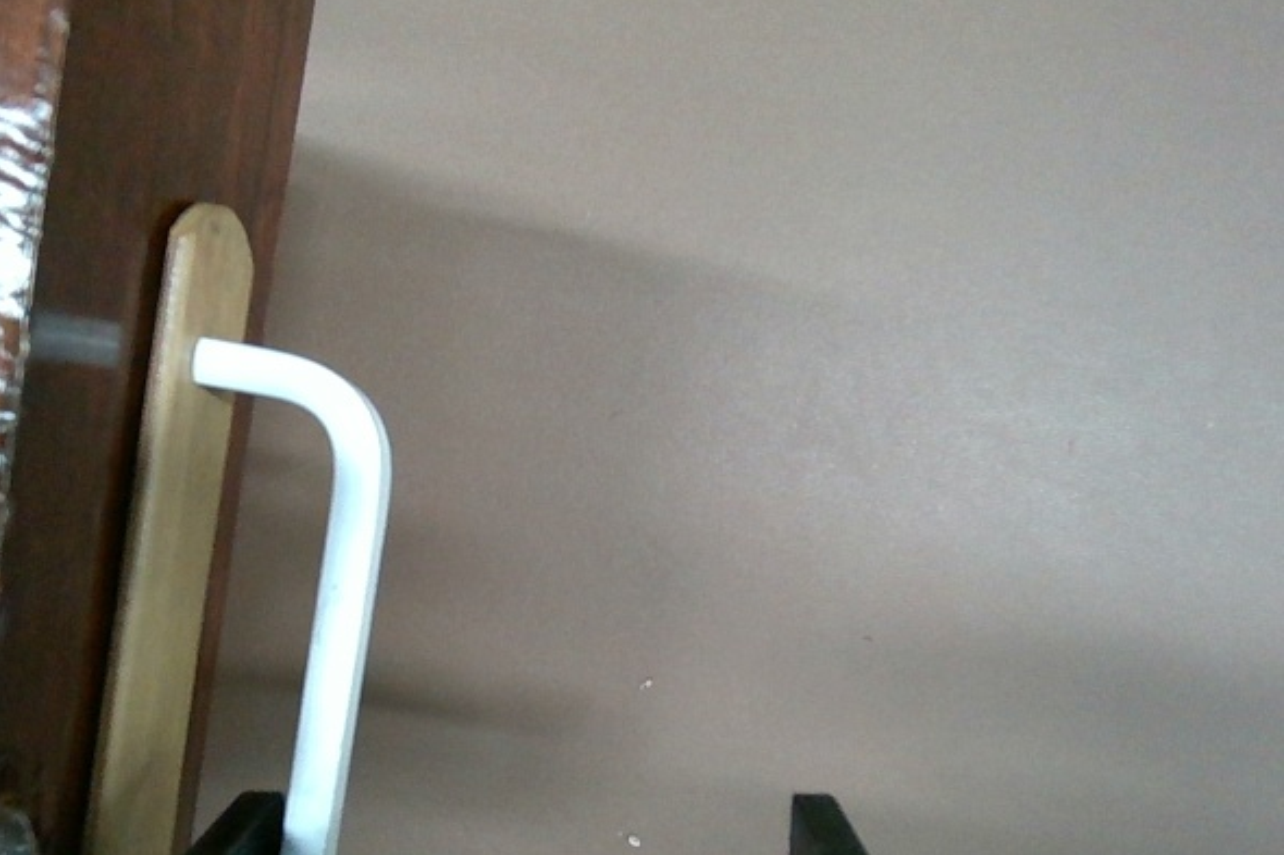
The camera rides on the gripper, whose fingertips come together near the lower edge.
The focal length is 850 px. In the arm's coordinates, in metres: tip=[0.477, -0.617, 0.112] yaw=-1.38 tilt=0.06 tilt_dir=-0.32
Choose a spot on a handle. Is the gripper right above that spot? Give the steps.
Handle: at (338, 640)
Where the gripper would land: (553, 692)
Gap right in the image ≈ -0.029 m
Gap up in the image ≈ 0.045 m
Image right, in the arm's axes = (cos(yaw), sin(yaw)) = (cos(-1.38), sin(-1.38)) = (0.190, -0.982)
Image up, in the arm's axes = (-sin(yaw), cos(yaw)) = (0.982, 0.190)
Move = gap right × image right + gap up × image up = -0.029 × (0.190, -0.982) + 0.045 × (0.982, 0.190) = (0.039, 0.037) m
Goal = tip + move = (0.477, -0.617) + (0.039, 0.037) = (0.516, -0.580) m
Distance to move = √(0.039² + 0.037²) = 0.054 m
Lined up (within 0.02 m)? 0.054 ≥ 0.02, so no
